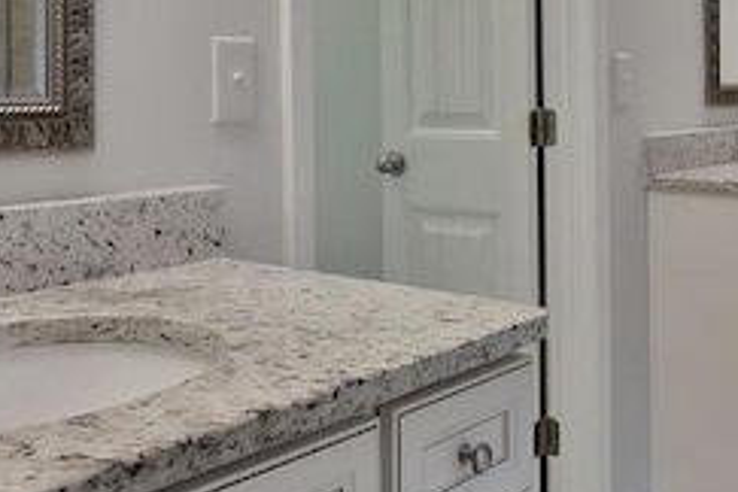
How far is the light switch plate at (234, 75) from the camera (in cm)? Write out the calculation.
Edge pixels: (234, 36), (233, 125)
Physical size ≈ 12.5 cm
Size in pixels = sqrt((234 - 233)^2 + (125 - 36)^2) = 89 px
Focal length ≈ 1020 px
Distance from the camera = focal length * physical size / size in pixels = 1020 * 12.5 / 89 = 143.3 cm
